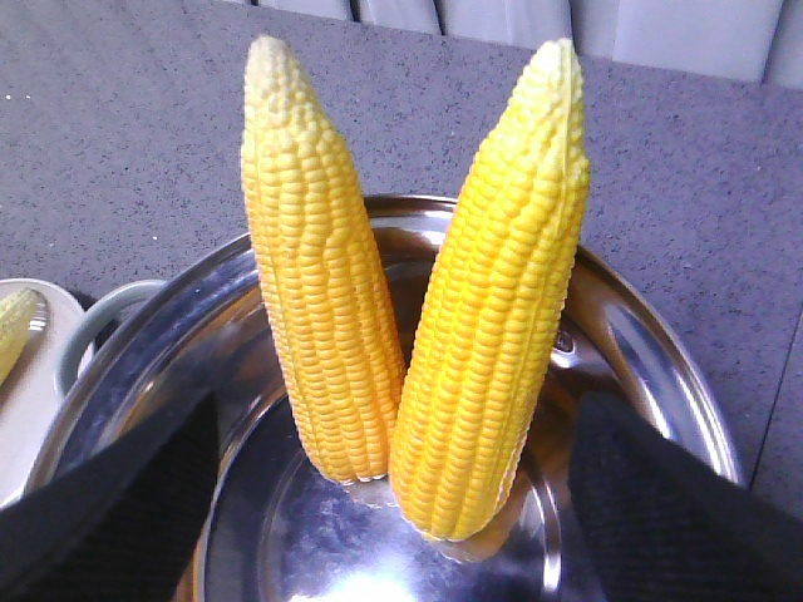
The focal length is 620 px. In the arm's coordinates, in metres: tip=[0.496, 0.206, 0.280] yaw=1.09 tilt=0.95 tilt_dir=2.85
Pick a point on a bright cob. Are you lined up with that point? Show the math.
Bright cob: at (486, 331)
Spot straight below the gripper: (501, 568)
Gap right in the picture ~ 0.012 m, ignoring height (the point only appears left of the landing spot because of the viewpoint)
Gap up in the picture ~ 0.050 m
Picture right, in the arm's axes = (cos(yaw), sin(yaw)) = (cos(1.09), sin(1.09)) = (0.462, 0.887)
Picture up, in the arm's axes = (-sin(yaw), cos(yaw)) = (-0.887, 0.462)
Move = gap right * picture right + gap up * picture up = 0.012 * (0.462, 0.887) + 0.050 * (-0.887, 0.462) = (-0.039, 0.034) m
Target = tip + move = (0.496, 0.206) + (-0.039, 0.034) = (0.457, 0.240) m
Length of the move = sqrt((-0.039)**2 + 0.034**2) = 0.052 m
Lined up (within 0.02 m)? 0.052 >= 0.02, so no
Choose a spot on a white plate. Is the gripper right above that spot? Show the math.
White plate: at (29, 398)
Spot straight below the gripper: (501, 568)
Gap right in the picture ~ -0.308 m
Gap up in the picture ~ 0.115 m
Picture right, in the arm's axes = (cos(yaw), sin(yaw)) = (cos(1.09), sin(1.09)) = (0.462, 0.887)
Picture up, in the arm's axes = (-sin(yaw), cos(yaw)) = (-0.887, 0.462)
Move = gap right * picture right + gap up * picture up = -0.308 * (0.462, 0.887) + 0.115 * (-0.887, 0.462) = (-0.244, -0.220) m
Target = tip + move = (0.496, 0.206) + (-0.244, -0.220) = (0.252, -0.014) m
Length of the move = sqrt((-0.244)**2 + (-0.220)**2) = 0.329 m
Lined up (within 0.02 m)? 0.329 >= 0.02, so no
